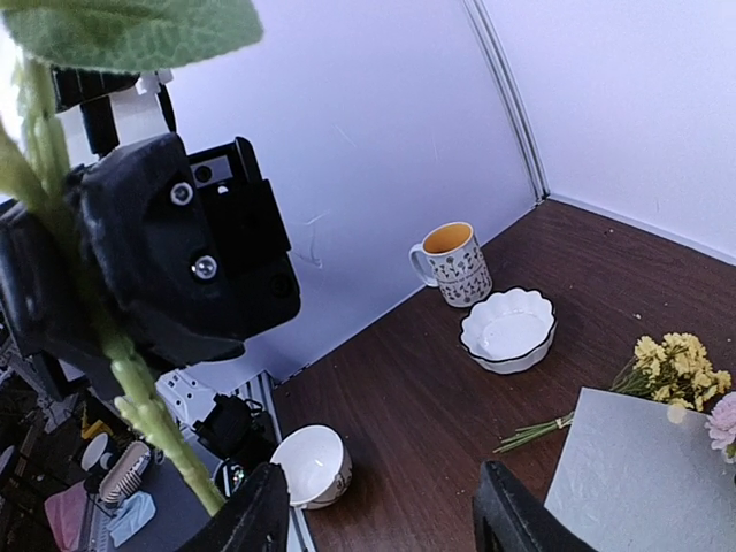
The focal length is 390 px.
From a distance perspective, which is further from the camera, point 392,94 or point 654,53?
point 392,94

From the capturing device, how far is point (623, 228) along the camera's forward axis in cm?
59.9

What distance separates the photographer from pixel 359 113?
2.097ft

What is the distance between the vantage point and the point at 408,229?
0.76 meters

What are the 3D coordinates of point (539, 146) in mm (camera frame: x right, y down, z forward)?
(356, -273, 755)

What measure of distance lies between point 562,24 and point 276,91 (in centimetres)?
48.8

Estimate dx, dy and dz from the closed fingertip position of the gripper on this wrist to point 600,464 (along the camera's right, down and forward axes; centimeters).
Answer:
(23.8, 14.6, 23.8)

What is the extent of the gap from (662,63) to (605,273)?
0.34 m

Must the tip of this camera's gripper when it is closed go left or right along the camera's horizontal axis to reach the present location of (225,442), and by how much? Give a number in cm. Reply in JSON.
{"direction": "left", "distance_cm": 20.5}

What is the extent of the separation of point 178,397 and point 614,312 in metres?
0.61

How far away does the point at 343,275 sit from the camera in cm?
73.8

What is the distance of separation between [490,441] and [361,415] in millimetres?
205

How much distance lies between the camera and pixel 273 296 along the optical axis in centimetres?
12.6

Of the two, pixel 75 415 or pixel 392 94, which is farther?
pixel 75 415

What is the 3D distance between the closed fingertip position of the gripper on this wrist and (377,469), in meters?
0.43

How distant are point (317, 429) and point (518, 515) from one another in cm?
46.4

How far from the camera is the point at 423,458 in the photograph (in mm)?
455

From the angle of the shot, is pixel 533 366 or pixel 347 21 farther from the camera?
pixel 347 21

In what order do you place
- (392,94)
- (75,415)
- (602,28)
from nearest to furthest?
(602,28), (392,94), (75,415)

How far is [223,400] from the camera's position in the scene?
0.49 meters

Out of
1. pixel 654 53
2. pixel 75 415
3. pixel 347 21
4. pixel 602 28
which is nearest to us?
pixel 654 53

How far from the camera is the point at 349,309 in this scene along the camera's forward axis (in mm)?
769

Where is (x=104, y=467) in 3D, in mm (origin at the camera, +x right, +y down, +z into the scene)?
(-591, 424, 639)

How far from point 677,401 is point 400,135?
603mm

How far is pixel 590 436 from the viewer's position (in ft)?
1.14

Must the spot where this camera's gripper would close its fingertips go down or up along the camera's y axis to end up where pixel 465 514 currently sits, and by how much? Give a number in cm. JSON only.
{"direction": "down", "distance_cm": 21.2}

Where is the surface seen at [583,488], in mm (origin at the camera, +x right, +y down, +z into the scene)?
(219, 224, 324)
